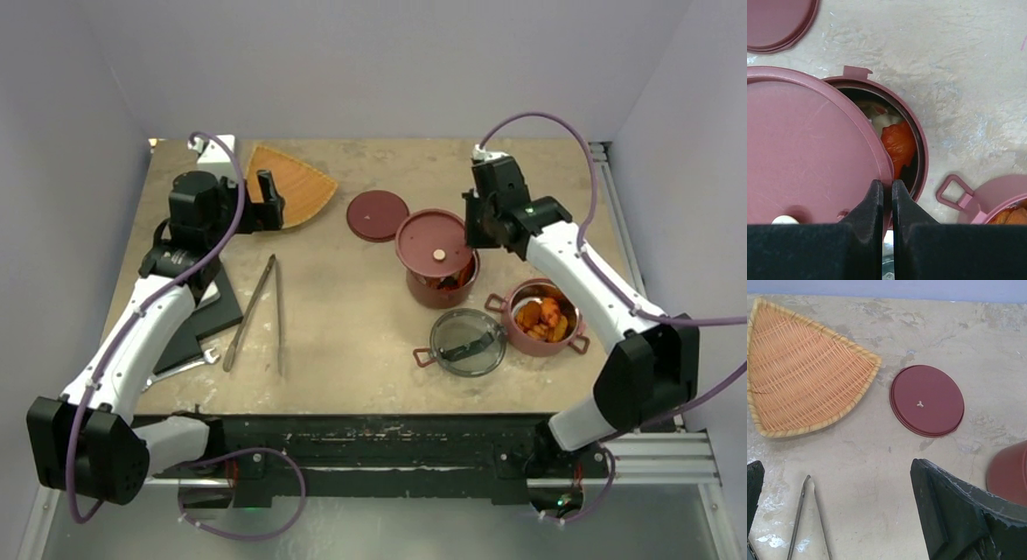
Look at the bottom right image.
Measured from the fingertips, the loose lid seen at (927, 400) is 341 mm away.
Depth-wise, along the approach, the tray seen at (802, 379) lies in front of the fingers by 260 mm.
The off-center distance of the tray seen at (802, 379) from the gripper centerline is 81 mm to the left.
